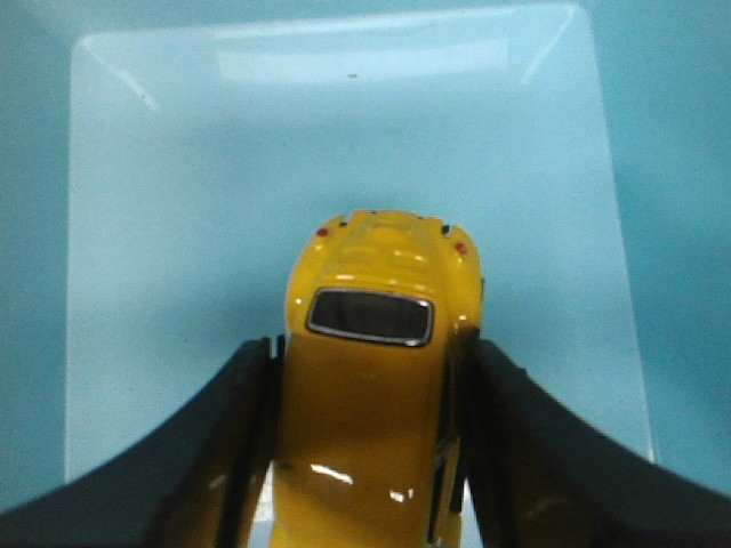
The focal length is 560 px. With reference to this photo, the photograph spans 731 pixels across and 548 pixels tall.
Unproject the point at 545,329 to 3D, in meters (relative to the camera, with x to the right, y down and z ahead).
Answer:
(0.070, 0.032, 0.221)

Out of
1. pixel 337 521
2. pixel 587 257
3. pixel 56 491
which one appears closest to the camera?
pixel 56 491

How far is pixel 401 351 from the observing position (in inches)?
4.33

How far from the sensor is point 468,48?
0.240 metres

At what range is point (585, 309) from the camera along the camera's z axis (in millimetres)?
223

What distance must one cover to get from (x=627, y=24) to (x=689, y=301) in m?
0.110

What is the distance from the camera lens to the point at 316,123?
0.235m

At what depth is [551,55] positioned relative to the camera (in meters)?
0.239

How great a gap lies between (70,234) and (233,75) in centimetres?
9.2

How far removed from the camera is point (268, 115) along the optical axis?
9.28 inches

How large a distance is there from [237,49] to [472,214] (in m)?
0.122

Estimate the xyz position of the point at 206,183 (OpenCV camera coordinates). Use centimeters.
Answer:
(-6.6, -2.7, 23.2)

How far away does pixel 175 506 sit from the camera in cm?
6.4

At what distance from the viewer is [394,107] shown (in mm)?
236

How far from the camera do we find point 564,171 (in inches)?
9.10

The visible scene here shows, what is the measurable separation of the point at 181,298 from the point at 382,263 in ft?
0.430

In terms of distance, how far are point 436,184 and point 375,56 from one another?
0.202 feet

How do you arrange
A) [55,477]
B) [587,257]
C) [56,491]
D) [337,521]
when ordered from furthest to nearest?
[587,257] > [55,477] > [337,521] > [56,491]

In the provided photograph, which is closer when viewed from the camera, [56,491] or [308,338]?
[56,491]

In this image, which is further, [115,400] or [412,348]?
[115,400]

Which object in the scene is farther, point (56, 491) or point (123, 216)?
point (123, 216)

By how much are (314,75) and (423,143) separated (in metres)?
0.055

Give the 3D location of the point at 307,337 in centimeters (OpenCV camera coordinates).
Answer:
(-1.2, 1.8, 11.2)
